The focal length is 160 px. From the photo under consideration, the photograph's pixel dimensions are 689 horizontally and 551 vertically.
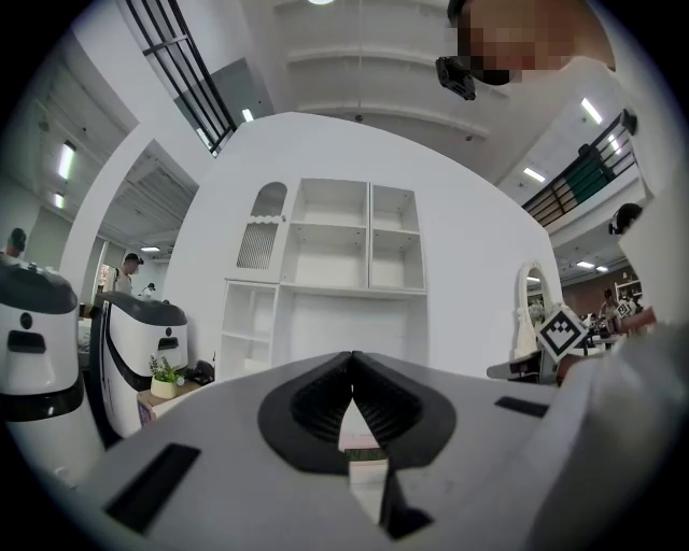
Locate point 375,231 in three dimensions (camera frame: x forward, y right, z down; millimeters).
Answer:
(822, 138, -220)

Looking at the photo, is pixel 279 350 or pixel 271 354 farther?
pixel 279 350

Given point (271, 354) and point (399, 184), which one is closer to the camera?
point (271, 354)

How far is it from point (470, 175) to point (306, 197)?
64.67 inches

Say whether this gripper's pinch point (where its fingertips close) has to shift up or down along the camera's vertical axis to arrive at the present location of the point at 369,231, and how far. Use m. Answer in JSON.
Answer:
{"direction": "up", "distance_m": 0.263}

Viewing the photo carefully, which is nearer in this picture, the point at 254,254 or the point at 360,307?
the point at 254,254

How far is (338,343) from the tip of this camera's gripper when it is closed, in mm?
873

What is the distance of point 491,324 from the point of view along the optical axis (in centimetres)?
91.7

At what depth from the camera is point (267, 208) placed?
78.3 centimetres

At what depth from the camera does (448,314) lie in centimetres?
94.0

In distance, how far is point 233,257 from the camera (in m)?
0.707

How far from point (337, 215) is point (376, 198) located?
11.12 inches

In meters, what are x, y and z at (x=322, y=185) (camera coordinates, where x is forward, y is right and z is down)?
(0.912, -0.159, -0.540)

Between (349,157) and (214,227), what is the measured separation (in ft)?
4.377

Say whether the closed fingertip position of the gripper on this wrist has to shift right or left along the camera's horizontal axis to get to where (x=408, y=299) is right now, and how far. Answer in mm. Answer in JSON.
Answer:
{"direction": "right", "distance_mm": 337}

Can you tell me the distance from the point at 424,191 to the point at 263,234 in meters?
1.245

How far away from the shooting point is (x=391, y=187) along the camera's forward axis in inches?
34.62

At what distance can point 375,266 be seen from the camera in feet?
3.288

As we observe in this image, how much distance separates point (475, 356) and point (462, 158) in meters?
5.418

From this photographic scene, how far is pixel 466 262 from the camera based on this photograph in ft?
3.395

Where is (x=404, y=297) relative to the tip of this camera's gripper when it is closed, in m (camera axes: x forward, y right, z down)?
(0.733, 0.291, 0.073)

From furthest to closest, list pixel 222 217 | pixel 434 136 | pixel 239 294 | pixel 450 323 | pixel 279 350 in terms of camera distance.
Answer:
pixel 434 136
pixel 222 217
pixel 450 323
pixel 239 294
pixel 279 350

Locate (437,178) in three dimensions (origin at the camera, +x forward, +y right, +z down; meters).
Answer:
(1.242, 0.806, -0.873)

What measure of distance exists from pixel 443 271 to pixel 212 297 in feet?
5.405

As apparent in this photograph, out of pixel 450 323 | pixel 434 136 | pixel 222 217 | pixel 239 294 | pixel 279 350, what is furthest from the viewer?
pixel 434 136

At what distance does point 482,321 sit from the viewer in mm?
925

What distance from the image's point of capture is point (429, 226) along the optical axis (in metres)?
1.100
